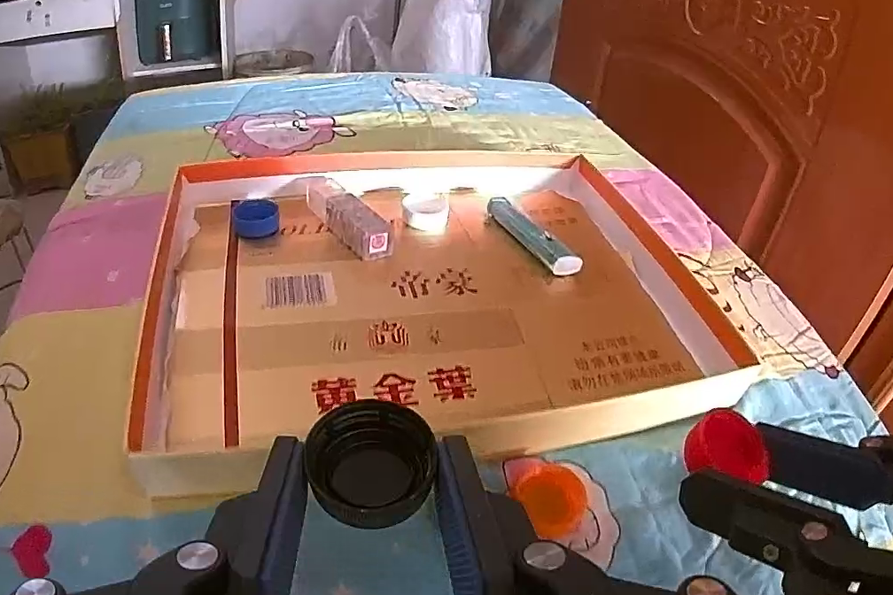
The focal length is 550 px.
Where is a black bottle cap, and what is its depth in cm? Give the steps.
Location: (370, 453)
Endpoints: (370, 399), (370, 528)
Size in the image = 528 - 399 = 129 px
True size ≈ 3.0 cm
Distance = focal length × true size / size in the image = 550 × 3.0 / 129 = 12.8 cm
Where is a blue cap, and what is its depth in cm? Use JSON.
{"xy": [252, 218], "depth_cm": 34.0}
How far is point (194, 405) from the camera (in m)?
0.23
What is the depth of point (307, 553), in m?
0.19
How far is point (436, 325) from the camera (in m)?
0.28
